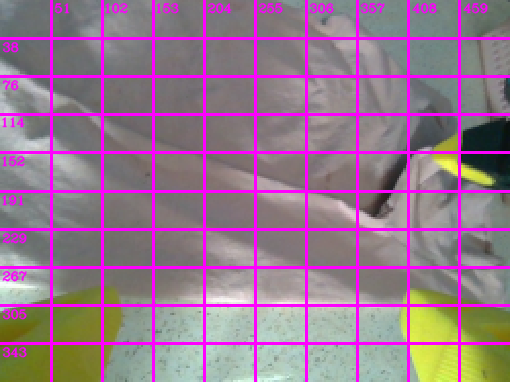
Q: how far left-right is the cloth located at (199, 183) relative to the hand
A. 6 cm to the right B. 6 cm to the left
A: B
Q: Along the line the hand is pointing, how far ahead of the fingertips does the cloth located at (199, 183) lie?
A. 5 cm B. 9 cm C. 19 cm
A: C
